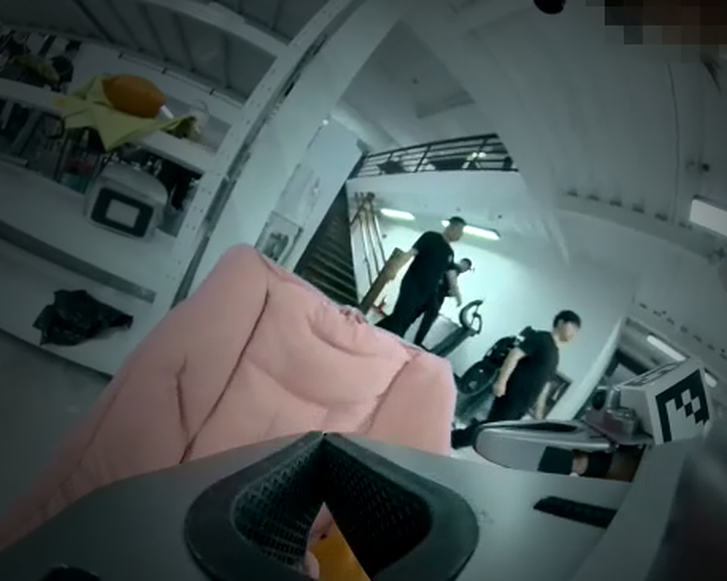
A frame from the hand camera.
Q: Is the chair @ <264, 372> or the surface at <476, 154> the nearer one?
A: The chair @ <264, 372>
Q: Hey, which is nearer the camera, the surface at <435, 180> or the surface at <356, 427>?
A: The surface at <356, 427>
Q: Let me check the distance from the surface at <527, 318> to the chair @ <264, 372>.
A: 3.56 meters
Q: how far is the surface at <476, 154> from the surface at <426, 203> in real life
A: 1.29 meters
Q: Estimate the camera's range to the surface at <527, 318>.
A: 3.03 meters
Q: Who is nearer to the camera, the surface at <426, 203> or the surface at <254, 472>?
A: The surface at <254, 472>
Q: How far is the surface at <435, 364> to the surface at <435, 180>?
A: 3.92 meters
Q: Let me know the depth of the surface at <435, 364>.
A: 0.60 meters
